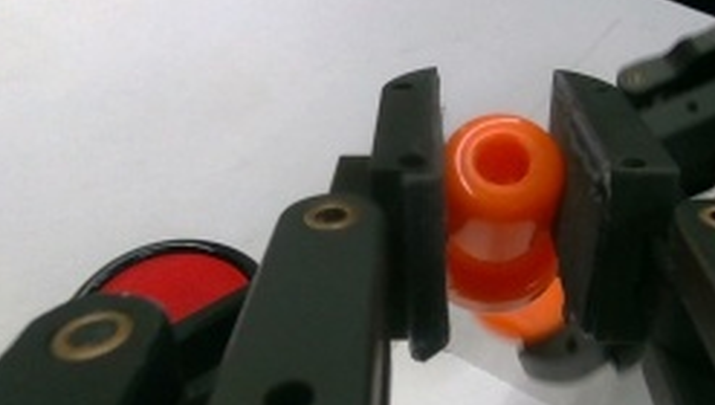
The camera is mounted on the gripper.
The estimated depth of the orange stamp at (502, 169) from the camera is 10.2 cm.
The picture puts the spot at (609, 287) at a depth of 8.3 cm.
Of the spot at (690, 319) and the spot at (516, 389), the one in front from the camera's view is the spot at (690, 319).
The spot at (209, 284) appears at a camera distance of 23.0 cm.
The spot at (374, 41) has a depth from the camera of 37.0 cm.
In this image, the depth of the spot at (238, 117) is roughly 31.5 cm.
